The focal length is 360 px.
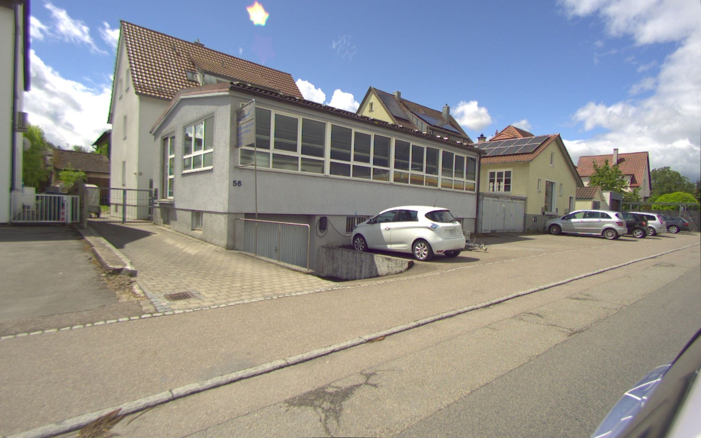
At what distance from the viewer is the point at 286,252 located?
1232cm

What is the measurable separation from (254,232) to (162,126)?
8.17 metres

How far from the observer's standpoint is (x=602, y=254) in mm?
12852

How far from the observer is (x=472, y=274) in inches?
328

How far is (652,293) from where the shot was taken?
22.9 feet

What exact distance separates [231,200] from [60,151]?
41449 mm

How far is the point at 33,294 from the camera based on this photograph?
5171mm

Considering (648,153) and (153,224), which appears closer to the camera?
(153,224)

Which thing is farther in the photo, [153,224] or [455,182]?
[455,182]

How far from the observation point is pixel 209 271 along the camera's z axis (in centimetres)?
760

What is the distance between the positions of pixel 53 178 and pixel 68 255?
3836cm

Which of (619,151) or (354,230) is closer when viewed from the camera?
(354,230)

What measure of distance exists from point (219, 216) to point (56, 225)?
598 cm

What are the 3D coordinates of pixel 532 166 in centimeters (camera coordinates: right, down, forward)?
(1164, -287, 2264)

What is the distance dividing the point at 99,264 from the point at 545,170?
25.0 metres

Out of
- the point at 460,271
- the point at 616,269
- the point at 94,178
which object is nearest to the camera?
the point at 460,271

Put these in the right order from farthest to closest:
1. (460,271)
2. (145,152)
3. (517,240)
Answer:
(145,152) → (517,240) → (460,271)

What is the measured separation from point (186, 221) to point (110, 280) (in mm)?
7854

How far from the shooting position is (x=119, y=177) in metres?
23.5

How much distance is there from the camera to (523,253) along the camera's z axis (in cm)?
1207

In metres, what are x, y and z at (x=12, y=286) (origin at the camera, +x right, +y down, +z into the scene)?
(-4.97, 1.03, 5.41)

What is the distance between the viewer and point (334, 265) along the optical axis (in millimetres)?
12188

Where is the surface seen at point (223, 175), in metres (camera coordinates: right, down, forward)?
(-3.64, -1.13, 10.82)
